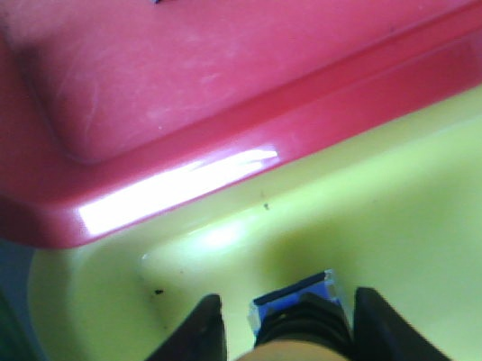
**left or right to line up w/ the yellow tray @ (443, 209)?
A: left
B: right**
B

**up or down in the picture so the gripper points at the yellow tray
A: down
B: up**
B

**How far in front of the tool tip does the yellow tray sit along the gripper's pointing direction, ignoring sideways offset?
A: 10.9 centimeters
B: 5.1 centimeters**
B

